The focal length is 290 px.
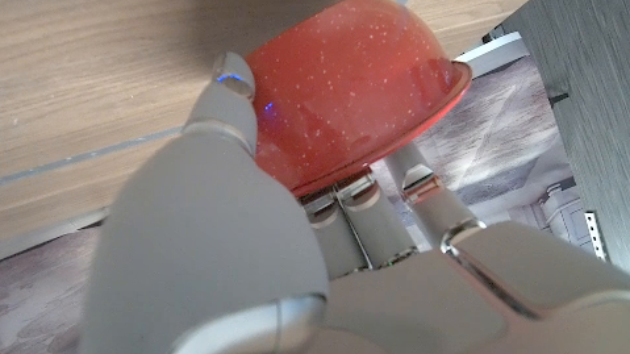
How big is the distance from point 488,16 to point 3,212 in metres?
0.661

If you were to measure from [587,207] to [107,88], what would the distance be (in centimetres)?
216.9

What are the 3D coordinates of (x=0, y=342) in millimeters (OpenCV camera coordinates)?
(-560, 271, 467)

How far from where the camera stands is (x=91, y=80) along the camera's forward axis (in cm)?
20.2

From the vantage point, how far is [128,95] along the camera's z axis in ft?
0.764

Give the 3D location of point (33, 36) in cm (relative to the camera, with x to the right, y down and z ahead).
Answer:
(-15.1, -6.9, 15.2)

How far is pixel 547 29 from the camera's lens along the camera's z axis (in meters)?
1.542

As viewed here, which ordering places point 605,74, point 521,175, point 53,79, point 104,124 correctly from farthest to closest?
1. point 605,74
2. point 521,175
3. point 104,124
4. point 53,79

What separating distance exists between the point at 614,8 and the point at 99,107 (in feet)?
5.972

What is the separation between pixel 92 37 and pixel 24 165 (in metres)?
0.197

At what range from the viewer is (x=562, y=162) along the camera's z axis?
696 millimetres

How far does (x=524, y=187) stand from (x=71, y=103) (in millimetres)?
815

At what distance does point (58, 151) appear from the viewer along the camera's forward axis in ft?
0.896

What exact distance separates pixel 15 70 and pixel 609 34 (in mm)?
1879

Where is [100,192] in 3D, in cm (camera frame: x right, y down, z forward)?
(-33.7, 2.3, 43.7)

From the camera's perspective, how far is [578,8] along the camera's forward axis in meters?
1.409

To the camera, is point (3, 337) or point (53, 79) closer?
point (53, 79)

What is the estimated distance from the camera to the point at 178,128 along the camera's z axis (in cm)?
33.0

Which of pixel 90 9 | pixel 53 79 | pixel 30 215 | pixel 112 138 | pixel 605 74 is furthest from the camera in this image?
pixel 605 74

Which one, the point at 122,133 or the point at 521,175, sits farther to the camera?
the point at 521,175

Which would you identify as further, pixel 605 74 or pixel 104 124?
pixel 605 74

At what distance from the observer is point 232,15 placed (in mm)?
198

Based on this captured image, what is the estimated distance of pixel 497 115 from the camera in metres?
0.703
